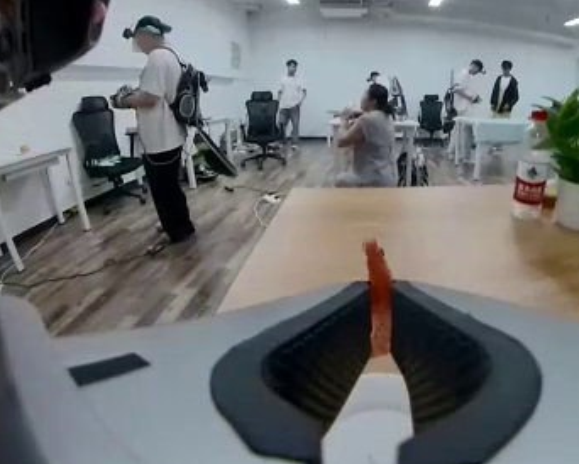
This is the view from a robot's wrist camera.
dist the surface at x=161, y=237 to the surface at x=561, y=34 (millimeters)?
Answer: 8062 mm.
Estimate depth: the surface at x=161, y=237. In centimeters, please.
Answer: 230.4 cm.
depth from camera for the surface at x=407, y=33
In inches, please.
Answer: 158.7 in.
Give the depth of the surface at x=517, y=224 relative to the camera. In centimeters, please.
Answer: 40.9 cm.
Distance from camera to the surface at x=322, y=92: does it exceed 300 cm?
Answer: Yes.
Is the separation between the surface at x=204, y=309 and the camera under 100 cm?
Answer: No.
